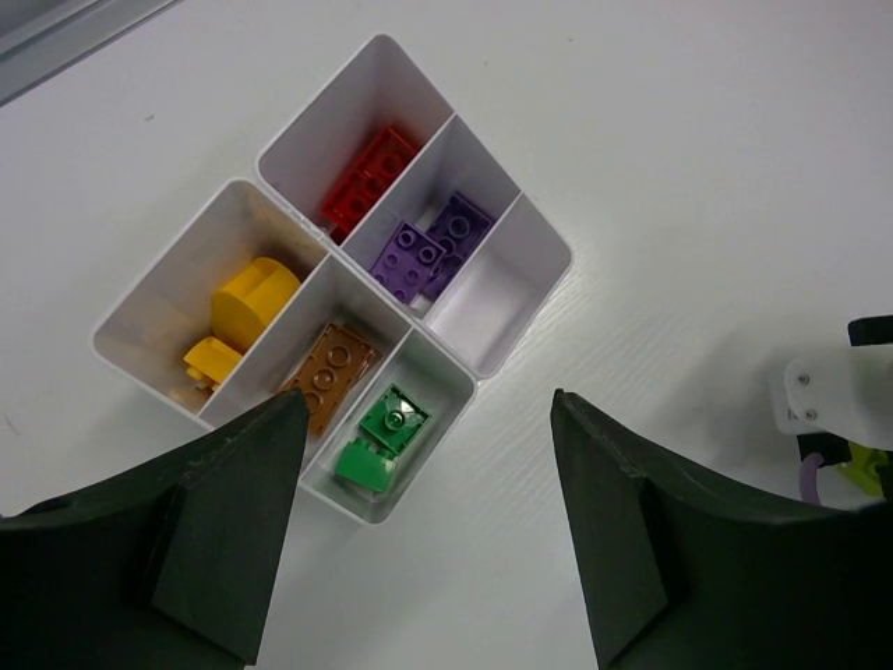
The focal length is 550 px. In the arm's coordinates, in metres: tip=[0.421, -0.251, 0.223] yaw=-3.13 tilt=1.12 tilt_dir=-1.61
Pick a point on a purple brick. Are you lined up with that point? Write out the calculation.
Purple brick: at (405, 265)
Going straight down, the gripper lands at: (402, 442)
Error right in the image: about -0.001 m
Error up in the image: about 0.106 m
Image right, in the arm's axes = (cos(yaw), sin(yaw)) = (cos(-3.13), sin(-3.13)) = (-1.000, -0.012)
Image up, in the arm's axes = (-sin(yaw), cos(yaw)) = (0.012, -1.000)
Move = error right * image right + error up * image up = -0.001 * (-1.000, -0.012) + 0.106 * (0.012, -1.000) = (0.002, -0.106) m
Target = tip + move = (0.421, -0.251) + (0.002, -0.106) = (0.423, -0.357) m
Distance to move = sqrt(0.002^2 + (-0.106)^2) = 0.106 m
Lined up (within 0.02 m)? 0.106 >= 0.02, so no
